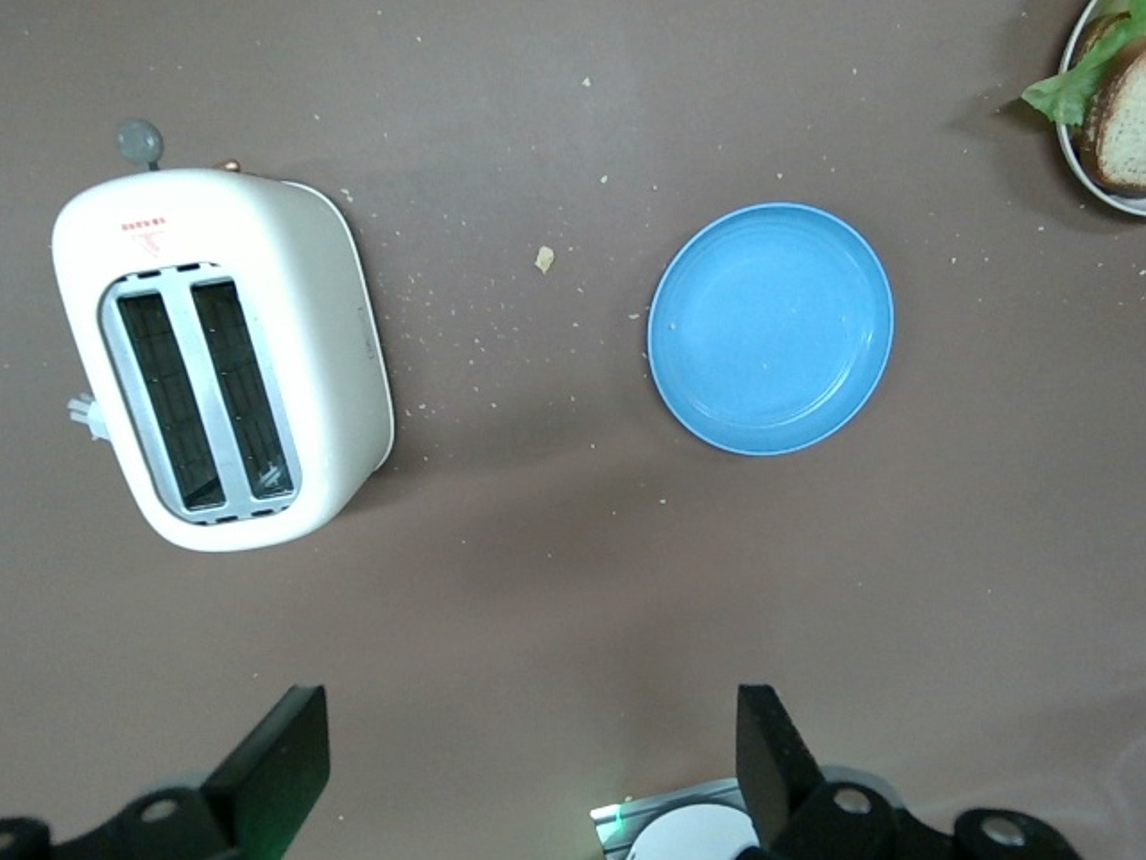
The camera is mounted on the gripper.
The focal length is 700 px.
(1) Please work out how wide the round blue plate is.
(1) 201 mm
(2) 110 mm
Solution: (1)
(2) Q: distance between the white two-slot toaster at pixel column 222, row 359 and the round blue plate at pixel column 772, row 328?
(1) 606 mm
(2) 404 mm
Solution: (2)
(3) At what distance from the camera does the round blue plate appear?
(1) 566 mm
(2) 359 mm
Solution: (1)
